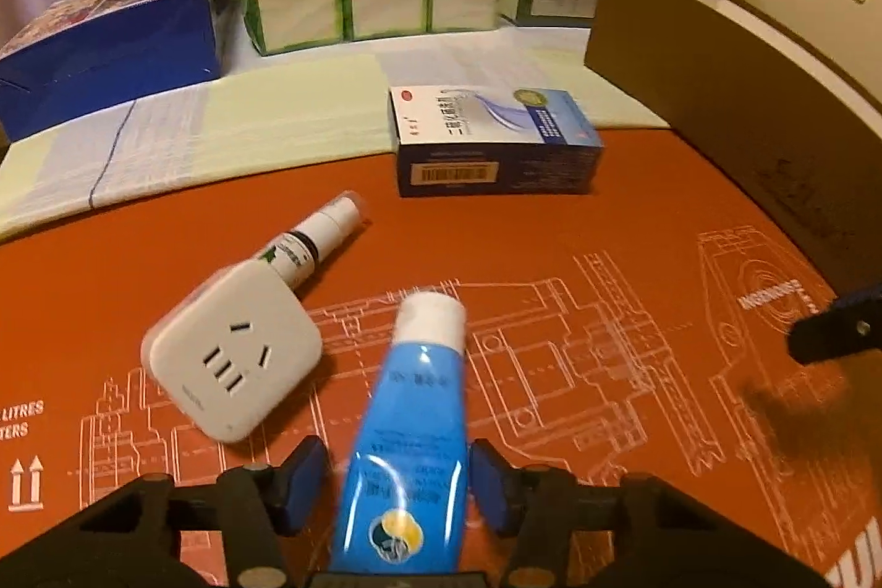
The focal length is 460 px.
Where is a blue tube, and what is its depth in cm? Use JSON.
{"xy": [401, 519], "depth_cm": 13.1}
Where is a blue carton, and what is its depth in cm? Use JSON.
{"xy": [459, 139], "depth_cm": 22.3}
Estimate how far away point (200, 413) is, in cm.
14.4
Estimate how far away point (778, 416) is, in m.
0.18
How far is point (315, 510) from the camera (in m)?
0.15
